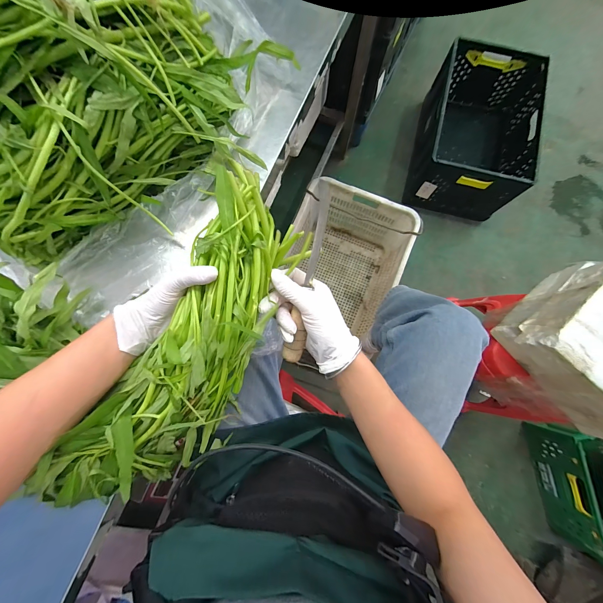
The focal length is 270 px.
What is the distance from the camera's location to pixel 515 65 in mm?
1156

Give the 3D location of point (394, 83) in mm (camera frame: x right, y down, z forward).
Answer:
(482, -1130, 1379)

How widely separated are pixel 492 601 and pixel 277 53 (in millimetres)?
645

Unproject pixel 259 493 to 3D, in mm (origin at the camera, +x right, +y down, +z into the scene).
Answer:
(-56, 252, 349)

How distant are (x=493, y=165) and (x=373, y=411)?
1496 mm

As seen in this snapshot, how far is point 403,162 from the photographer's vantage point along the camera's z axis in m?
1.306

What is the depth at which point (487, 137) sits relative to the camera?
135.7 cm

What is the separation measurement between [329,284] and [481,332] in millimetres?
860

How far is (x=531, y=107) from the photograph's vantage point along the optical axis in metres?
1.141

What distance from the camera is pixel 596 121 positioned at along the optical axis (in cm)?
134.9

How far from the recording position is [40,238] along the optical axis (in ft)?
1.076

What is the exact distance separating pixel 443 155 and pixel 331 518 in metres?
1.603

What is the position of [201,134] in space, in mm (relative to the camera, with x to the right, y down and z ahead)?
(-123, -207, 330)

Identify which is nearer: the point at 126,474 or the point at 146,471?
the point at 126,474

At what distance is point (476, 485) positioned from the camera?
1050mm

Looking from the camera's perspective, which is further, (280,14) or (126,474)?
(280,14)

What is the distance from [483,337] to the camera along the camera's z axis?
0.402m

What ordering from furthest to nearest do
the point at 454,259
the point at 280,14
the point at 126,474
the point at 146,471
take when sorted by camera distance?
the point at 454,259, the point at 280,14, the point at 146,471, the point at 126,474

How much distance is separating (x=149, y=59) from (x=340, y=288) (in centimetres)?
102.2

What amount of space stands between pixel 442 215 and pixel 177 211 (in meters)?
1.258

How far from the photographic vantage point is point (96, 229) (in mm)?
362

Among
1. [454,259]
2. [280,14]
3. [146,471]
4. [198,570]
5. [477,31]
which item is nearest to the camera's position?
[198,570]

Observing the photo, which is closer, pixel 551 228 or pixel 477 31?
pixel 551 228
